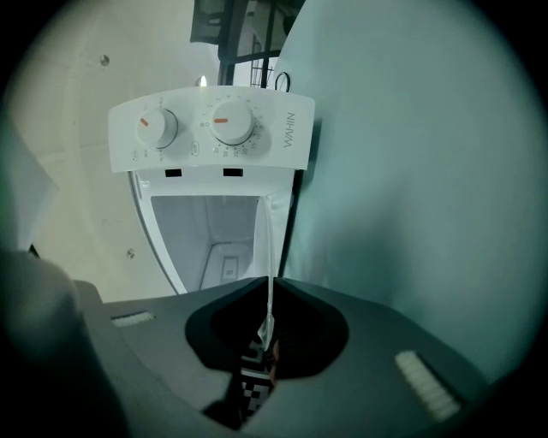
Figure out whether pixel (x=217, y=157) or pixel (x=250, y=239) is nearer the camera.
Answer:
Looks like pixel (x=217, y=157).
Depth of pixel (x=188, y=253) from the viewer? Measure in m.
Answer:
The camera is 0.285 m from pixel (x=188, y=253).
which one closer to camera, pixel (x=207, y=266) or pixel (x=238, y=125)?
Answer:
Closer: pixel (x=238, y=125)
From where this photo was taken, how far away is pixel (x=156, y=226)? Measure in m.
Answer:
About 0.169 m.
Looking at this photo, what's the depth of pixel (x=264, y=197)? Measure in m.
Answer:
Around 0.165 m.
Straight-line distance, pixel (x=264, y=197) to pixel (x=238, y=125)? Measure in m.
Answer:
Roughly 0.088 m in a straight line.
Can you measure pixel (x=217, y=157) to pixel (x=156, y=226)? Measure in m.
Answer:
0.164 m or so.
